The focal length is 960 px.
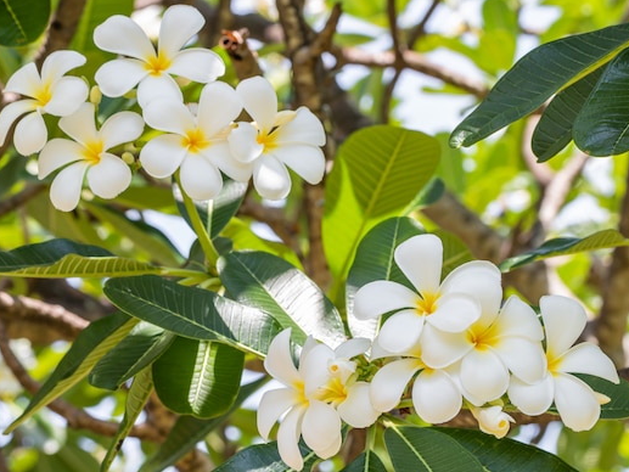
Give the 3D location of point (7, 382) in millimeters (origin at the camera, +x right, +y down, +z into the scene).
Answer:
(-746, 357, 2311)

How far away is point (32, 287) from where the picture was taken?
1951mm

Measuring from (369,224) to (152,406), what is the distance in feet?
1.50

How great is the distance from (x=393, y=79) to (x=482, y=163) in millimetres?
790

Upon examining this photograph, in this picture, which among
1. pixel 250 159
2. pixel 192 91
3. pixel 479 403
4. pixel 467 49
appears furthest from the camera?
pixel 467 49

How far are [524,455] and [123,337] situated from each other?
41 centimetres

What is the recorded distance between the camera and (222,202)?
110cm

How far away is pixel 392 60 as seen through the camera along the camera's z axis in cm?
195

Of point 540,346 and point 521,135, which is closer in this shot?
point 540,346

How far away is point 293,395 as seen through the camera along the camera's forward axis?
2.38ft

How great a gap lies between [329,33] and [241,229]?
0.30m

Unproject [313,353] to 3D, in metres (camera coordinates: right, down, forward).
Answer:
(0.00, 0.09, 0.70)

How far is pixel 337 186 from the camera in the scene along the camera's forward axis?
3.84 ft

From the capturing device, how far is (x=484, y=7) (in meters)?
2.24

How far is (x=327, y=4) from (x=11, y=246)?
109 cm

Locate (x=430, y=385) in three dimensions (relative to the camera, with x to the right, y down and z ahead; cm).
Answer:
(8, 10, 66)

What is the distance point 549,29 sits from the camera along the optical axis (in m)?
2.20

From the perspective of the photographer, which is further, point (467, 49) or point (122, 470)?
point (122, 470)

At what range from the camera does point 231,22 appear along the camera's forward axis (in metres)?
1.81

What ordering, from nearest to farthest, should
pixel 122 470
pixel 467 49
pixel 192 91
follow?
pixel 192 91 → pixel 467 49 → pixel 122 470

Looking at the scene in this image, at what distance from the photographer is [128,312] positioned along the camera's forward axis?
807 mm

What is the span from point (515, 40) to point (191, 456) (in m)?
1.20

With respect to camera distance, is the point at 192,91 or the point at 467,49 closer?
the point at 192,91
